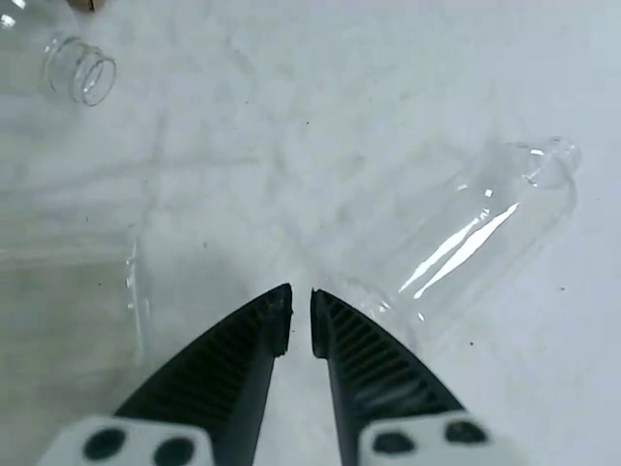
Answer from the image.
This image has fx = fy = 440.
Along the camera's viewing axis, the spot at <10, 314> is 14 cm out.
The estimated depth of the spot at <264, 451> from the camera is 14 cm.
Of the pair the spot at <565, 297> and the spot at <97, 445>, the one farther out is the spot at <565, 297>.
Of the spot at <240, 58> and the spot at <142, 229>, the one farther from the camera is the spot at <240, 58>.
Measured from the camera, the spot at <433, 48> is 21 cm away.
